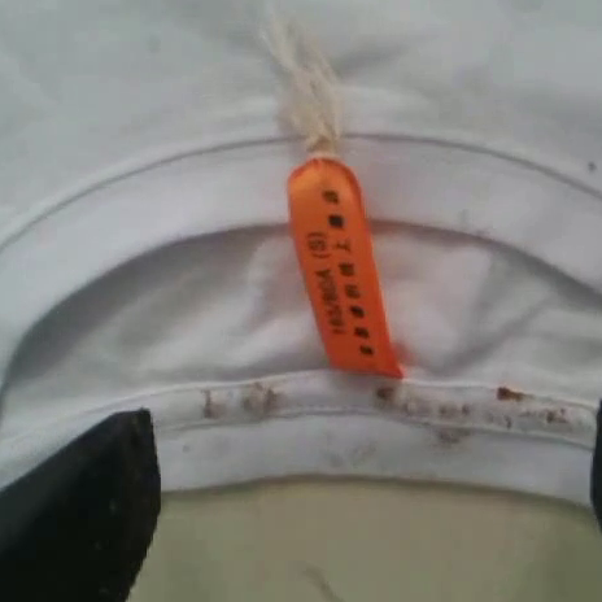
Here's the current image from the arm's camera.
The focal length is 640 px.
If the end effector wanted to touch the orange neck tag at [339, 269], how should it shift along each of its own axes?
left: 0.7 centimetres / up: 3.2 centimetres / forward: 1.1 centimetres
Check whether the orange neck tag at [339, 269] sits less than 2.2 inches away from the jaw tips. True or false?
true
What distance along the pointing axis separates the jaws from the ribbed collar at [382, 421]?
roughly 2.0 centimetres
